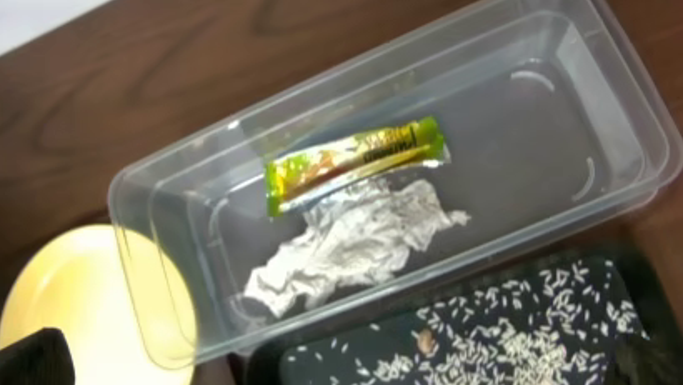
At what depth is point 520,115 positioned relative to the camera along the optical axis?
1.267ft

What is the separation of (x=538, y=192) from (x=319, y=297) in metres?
0.170

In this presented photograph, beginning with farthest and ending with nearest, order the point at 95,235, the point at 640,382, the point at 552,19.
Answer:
the point at 95,235, the point at 552,19, the point at 640,382

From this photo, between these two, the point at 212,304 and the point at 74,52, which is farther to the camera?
the point at 74,52

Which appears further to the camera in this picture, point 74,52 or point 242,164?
point 74,52

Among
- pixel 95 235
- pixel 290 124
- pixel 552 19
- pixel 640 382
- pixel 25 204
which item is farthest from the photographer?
pixel 25 204

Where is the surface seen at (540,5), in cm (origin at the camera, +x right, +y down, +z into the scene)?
(11.7, -11.0, 31.6)

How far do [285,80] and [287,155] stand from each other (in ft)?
0.251

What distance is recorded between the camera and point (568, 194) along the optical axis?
370 millimetres

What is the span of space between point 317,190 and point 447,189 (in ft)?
0.307

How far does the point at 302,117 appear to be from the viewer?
385 millimetres

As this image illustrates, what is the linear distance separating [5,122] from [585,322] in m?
0.534

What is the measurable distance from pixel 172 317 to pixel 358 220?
0.473ft

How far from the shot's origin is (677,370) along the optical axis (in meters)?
0.078

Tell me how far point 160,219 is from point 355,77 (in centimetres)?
17.0

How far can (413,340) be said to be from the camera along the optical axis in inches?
15.09

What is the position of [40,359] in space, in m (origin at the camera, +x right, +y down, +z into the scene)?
(-0.048, 0.027, 0.086)

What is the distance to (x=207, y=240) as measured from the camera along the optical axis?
43.2cm

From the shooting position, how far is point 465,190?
1.272 feet

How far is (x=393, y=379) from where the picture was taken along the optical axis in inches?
15.07

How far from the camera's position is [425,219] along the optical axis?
376 millimetres

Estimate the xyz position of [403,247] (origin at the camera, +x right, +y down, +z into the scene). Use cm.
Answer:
(4.3, 3.8, 37.3)

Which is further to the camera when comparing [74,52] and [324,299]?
[74,52]
